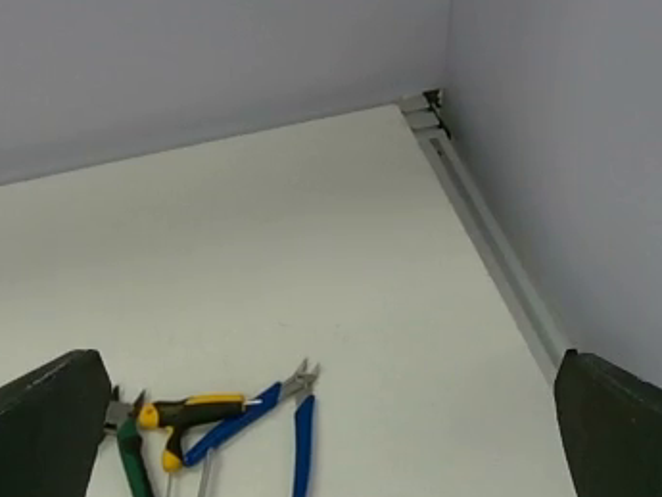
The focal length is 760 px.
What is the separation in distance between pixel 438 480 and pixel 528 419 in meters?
0.08

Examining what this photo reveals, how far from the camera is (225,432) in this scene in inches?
21.00

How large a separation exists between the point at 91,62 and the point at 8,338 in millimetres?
254

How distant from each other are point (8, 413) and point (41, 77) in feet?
2.07

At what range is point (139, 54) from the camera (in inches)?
26.96

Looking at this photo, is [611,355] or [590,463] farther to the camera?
[611,355]

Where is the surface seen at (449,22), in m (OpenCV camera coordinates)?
(0.116, -0.221, 0.741)

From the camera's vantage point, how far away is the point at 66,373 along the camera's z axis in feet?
0.43

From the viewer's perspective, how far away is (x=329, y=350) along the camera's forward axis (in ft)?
1.92

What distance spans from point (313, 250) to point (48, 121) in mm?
283

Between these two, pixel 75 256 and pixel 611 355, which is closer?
pixel 611 355

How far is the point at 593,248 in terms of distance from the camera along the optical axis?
558 mm

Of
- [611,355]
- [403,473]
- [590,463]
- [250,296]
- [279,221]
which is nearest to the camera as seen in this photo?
[590,463]

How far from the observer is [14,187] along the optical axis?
725 millimetres

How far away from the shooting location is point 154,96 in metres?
0.72

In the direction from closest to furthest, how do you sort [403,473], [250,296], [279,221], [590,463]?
1. [590,463]
2. [403,473]
3. [250,296]
4. [279,221]

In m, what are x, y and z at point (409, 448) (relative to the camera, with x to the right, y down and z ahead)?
(0.055, 0.139, 0.527)

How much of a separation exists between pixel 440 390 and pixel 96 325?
0.28m

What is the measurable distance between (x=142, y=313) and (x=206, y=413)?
4.70 inches

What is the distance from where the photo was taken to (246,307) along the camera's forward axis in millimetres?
615

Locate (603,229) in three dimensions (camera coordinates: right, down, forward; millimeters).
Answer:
(194, -14, 540)

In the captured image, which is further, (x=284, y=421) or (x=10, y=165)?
(x=10, y=165)

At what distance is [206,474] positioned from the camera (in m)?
0.52
